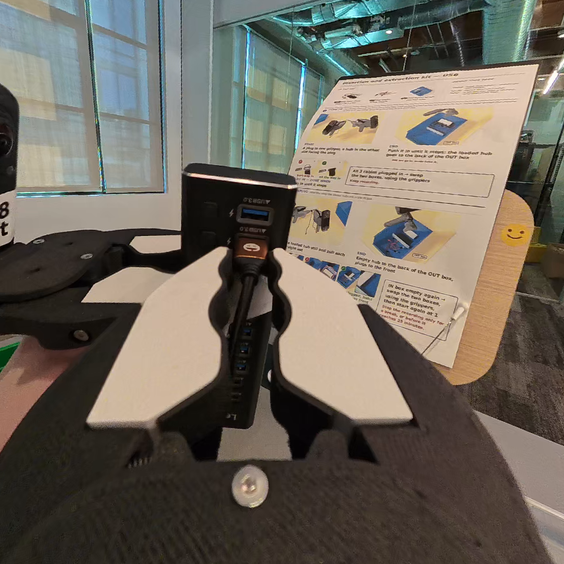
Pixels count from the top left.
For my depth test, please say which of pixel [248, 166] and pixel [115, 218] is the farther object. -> I'd go with pixel [248, 166].
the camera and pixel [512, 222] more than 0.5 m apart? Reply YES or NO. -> NO
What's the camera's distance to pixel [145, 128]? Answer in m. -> The depth is 3.0 m.
